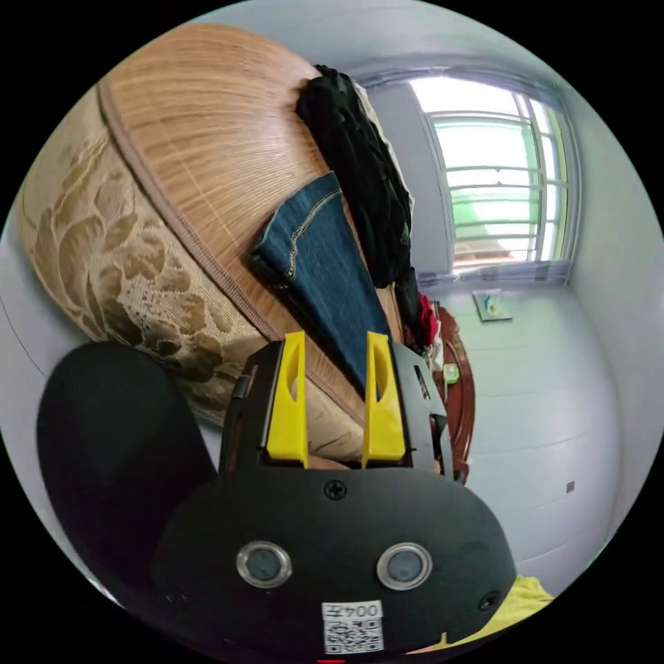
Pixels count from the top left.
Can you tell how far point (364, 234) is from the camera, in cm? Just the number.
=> 67.0
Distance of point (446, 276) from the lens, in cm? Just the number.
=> 296.8
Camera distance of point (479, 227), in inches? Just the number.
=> 89.4
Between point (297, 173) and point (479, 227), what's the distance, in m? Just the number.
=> 3.358
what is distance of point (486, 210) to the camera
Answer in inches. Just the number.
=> 79.3
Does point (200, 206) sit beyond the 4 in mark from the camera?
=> yes
